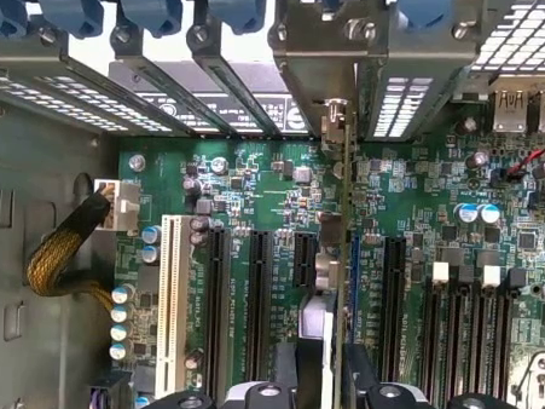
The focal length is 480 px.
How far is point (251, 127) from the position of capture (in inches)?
8.25

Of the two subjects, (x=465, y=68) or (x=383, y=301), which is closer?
(x=465, y=68)

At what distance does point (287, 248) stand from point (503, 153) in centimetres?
10.6

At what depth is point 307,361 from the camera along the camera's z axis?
0.486ft

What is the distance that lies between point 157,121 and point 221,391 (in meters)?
0.128

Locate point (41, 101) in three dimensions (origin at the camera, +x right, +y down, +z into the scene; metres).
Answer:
(-0.081, -0.036, 0.170)

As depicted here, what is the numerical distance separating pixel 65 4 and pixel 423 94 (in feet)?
0.320

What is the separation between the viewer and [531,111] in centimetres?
20.0

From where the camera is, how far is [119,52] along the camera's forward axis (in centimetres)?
12.5

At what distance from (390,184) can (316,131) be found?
4.4 cm

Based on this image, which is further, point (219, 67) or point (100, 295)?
point (100, 295)

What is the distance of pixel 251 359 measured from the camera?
22.2 cm

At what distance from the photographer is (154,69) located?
5.32 inches

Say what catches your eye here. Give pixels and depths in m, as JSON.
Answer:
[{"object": "gpu", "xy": [318, 322], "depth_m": 0.159}]

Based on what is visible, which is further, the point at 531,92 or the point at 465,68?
the point at 531,92

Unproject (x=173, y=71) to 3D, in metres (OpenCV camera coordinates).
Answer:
(-0.028, -0.037, 0.138)

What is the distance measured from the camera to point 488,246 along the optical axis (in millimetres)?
210

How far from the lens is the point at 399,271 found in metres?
0.210
